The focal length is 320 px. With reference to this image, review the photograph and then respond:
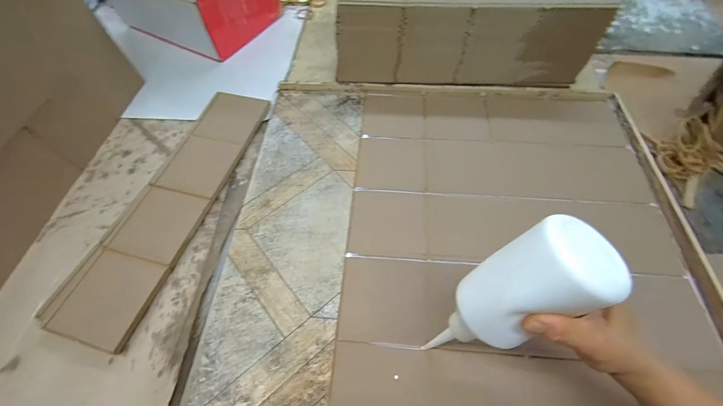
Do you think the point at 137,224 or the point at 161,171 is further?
the point at 161,171

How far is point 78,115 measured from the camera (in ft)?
1.728

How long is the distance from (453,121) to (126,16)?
2.642 ft

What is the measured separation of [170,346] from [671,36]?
3.398ft

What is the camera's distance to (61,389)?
36.8 centimetres

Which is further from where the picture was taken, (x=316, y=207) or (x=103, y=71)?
(x=103, y=71)

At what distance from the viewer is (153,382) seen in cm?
36.0

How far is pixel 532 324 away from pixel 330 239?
27.2cm

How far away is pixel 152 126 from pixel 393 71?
0.459 meters

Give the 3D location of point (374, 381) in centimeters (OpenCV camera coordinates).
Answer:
(1.5, 20.4, 36.4)

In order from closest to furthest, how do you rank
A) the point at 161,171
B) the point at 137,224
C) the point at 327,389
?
the point at 327,389 → the point at 137,224 → the point at 161,171

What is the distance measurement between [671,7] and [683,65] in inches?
8.57

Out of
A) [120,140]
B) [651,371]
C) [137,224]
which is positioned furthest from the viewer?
[120,140]

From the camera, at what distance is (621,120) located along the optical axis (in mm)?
525

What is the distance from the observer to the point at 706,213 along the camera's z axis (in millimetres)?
437

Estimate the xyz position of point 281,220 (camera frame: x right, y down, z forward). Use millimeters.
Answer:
(-117, 25, 470)

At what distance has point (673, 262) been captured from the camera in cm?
41.3

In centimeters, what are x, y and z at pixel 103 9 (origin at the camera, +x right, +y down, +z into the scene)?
(-64.3, -48.3, 79.4)

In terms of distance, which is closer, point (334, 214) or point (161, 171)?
point (334, 214)

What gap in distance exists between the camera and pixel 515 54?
0.538 metres

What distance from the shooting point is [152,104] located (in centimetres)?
68.1

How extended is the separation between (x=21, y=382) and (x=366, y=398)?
40.4 cm

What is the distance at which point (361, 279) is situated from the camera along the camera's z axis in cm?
41.2
